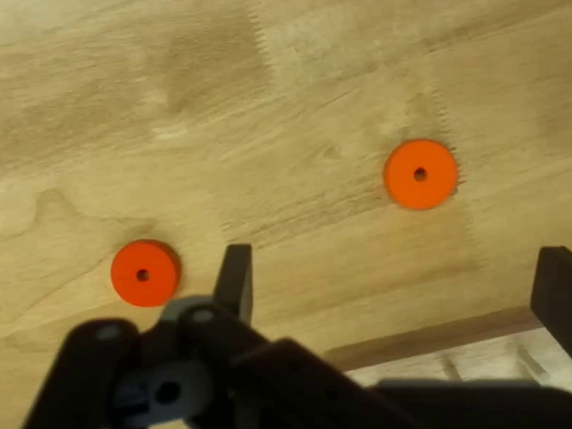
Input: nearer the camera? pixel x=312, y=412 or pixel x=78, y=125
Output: pixel x=312, y=412
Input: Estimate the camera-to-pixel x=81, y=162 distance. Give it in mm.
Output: 289
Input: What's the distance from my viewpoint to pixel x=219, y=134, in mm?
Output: 286
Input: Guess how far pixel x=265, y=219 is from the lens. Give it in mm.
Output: 293
